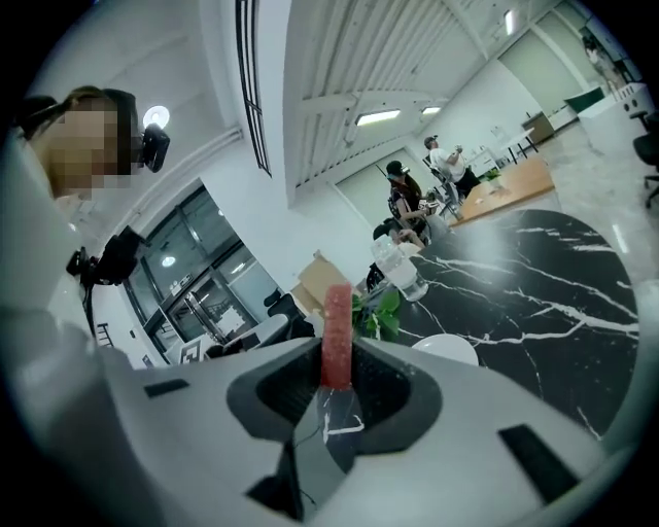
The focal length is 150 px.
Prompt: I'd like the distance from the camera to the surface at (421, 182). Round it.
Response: approx. 4.2 m

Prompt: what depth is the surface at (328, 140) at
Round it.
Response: approx. 2.4 m

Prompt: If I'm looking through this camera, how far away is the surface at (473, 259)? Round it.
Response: approx. 0.3 m

